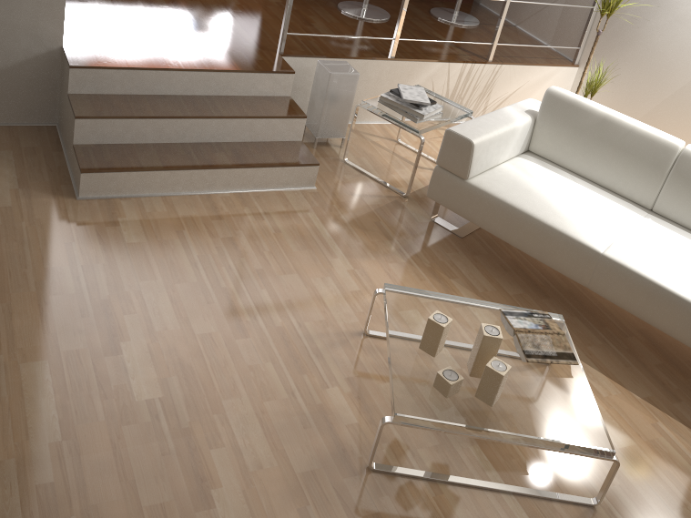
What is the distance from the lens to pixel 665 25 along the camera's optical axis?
4.85m

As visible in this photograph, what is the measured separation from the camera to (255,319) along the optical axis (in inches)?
128

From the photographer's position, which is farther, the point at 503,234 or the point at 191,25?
the point at 191,25

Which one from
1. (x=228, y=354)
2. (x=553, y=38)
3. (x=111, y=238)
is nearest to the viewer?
(x=228, y=354)

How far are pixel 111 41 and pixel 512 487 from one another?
2.93 meters

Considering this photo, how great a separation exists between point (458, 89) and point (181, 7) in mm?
1876

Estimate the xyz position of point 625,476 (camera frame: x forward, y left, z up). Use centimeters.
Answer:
(299, -99, -75)

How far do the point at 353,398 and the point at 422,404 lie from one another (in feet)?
1.28

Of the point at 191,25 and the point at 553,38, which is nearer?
the point at 191,25

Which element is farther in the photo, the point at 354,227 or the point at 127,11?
the point at 127,11

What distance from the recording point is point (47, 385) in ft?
8.97

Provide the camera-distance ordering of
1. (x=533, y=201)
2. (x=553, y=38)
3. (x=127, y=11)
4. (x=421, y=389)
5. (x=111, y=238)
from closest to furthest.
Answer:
1. (x=421, y=389)
2. (x=111, y=238)
3. (x=533, y=201)
4. (x=127, y=11)
5. (x=553, y=38)

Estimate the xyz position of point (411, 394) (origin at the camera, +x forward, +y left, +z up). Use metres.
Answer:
(2.71, -0.22, -0.43)

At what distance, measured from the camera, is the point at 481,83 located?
17.2 ft

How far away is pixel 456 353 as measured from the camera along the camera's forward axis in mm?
2934

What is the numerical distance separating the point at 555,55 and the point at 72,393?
166 inches

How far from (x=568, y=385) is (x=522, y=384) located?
18 cm

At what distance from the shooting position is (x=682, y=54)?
4.77 metres

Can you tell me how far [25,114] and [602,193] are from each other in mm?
2975

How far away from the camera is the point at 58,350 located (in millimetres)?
2873

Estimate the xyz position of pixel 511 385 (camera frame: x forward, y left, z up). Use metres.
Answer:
(2.86, -0.57, -0.43)

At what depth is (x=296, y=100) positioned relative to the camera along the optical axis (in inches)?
186

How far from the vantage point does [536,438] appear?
2674 mm
